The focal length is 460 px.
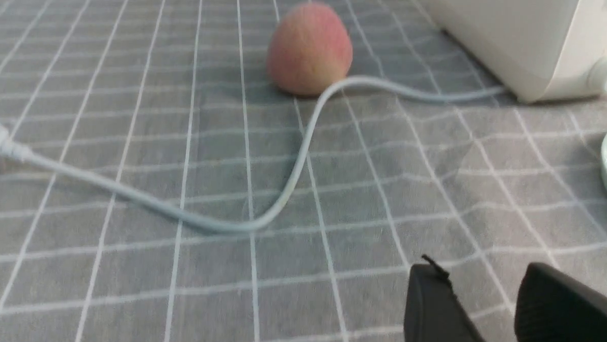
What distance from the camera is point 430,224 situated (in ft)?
1.042

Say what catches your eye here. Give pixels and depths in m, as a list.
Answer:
- machine [529,37]: 0.401 m

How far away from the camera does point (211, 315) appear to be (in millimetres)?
255

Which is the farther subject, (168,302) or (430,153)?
(430,153)

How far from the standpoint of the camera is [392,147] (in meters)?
0.388

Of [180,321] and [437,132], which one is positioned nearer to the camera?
[180,321]

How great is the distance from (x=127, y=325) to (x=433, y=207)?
21.5cm

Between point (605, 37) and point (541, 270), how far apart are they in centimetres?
36.0

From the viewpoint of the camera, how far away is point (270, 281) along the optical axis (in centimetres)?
27.6

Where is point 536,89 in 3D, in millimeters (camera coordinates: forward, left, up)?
(404, -203, 71)

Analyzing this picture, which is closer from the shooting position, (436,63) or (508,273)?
(508,273)

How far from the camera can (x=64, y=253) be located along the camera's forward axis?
0.284 metres

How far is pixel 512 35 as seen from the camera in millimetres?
418

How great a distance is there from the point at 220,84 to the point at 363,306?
286 millimetres

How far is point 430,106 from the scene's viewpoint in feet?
1.425

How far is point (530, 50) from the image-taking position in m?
0.402

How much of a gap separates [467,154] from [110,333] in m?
0.285

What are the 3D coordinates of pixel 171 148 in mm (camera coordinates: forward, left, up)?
(377, 108, 19)
